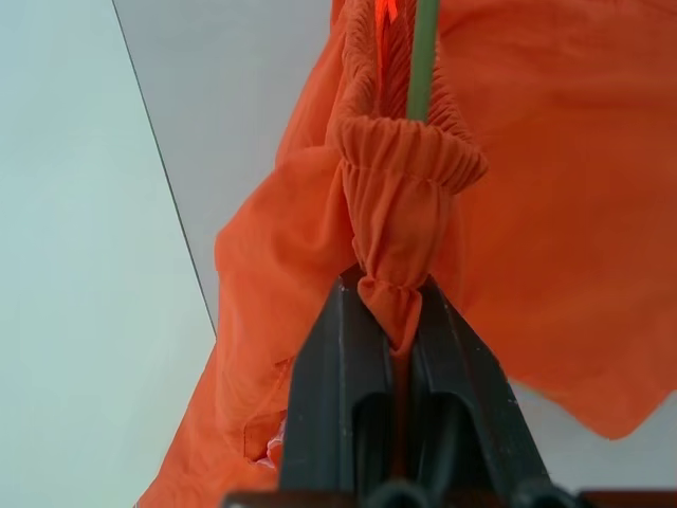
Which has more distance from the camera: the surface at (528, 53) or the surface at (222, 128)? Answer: the surface at (222, 128)
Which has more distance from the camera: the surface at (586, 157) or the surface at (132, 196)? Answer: the surface at (132, 196)
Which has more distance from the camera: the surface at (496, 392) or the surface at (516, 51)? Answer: the surface at (516, 51)
